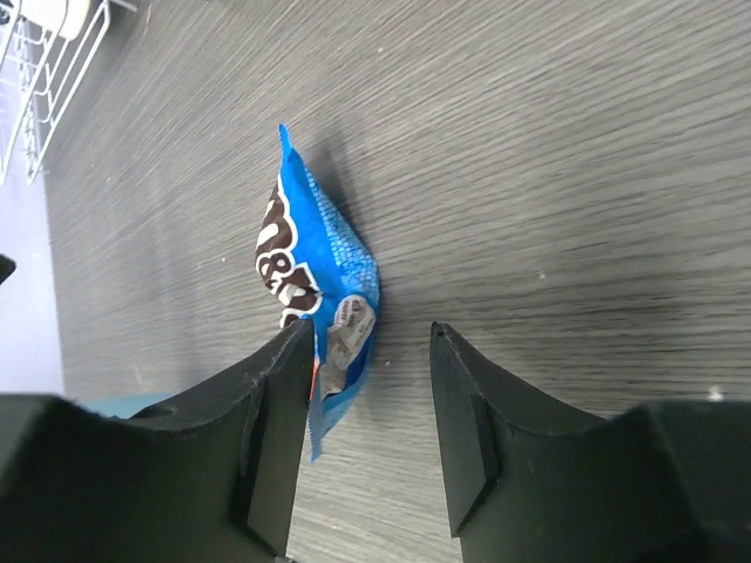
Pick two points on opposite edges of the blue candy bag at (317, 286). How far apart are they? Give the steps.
Real size ≈ 4.1 cm
Edge pixels: (278, 298), (377, 269)
Apparent size = √((377 − 278)² + (298 − 269)²) = 103 px
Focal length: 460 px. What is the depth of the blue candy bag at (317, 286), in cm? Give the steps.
Distance = focal length × real size / apparent size = 460 × 4.1 / 103 = 18.3 cm
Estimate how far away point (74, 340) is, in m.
0.57
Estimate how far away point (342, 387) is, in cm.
16.2
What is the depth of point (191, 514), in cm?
6.1
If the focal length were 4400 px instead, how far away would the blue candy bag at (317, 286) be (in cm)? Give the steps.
Distance = focal length × real size / apparent size = 4400 × 4.1 / 103 = 175.1 cm
